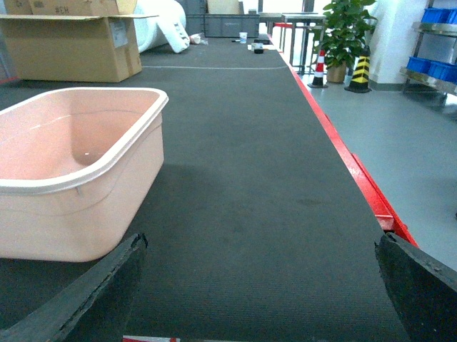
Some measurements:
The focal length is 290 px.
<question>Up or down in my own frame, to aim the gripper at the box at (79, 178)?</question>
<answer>down</answer>
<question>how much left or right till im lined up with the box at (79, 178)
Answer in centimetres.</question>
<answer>15.6 cm to the left</answer>
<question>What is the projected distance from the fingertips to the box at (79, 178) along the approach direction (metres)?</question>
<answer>0.152 m</answer>
